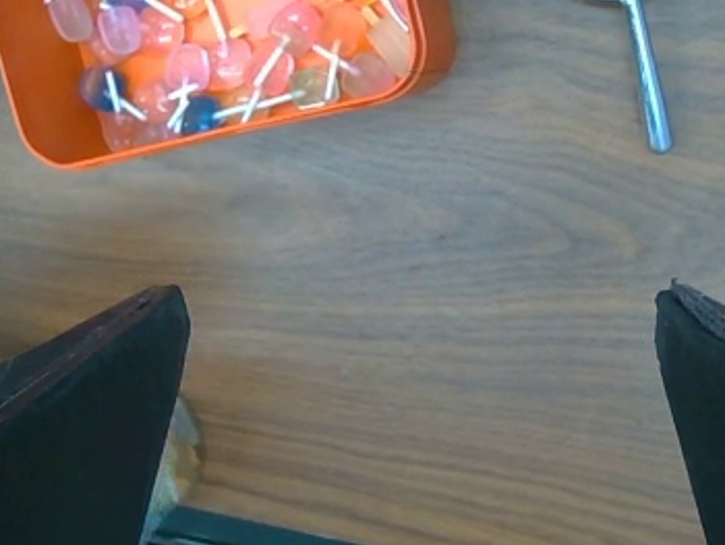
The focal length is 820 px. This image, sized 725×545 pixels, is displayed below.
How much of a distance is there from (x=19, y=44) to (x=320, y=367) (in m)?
0.203

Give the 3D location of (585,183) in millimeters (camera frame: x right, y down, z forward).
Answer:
(96, -39, 345)

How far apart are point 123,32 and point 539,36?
0.191 meters

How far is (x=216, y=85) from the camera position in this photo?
37.8 centimetres

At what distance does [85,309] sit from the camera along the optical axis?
0.446m

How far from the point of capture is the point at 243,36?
1.216ft

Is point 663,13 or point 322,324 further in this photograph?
point 322,324

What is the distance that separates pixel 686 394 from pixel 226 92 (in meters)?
0.293

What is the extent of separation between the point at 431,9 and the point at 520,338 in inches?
6.05

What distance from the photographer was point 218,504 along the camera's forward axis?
454 millimetres

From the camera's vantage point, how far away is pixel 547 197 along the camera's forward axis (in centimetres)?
35.2

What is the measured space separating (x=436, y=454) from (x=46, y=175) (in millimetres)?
245

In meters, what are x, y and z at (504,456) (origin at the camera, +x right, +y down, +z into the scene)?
(0.068, 0.087, 0.393)

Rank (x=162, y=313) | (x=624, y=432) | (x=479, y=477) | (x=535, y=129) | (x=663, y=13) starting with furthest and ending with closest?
(x=479, y=477)
(x=624, y=432)
(x=535, y=129)
(x=663, y=13)
(x=162, y=313)

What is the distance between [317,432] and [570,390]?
0.130 metres

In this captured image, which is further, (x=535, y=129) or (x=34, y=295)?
(x=34, y=295)

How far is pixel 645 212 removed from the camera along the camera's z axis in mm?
341

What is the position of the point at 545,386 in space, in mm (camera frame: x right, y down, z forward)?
(85, 52, 377)

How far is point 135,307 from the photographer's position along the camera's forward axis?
131mm

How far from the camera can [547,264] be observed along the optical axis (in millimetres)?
360

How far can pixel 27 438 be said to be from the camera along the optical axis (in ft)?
0.311

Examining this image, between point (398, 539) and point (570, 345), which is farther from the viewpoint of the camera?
point (398, 539)

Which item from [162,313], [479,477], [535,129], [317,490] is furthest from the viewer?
[317,490]
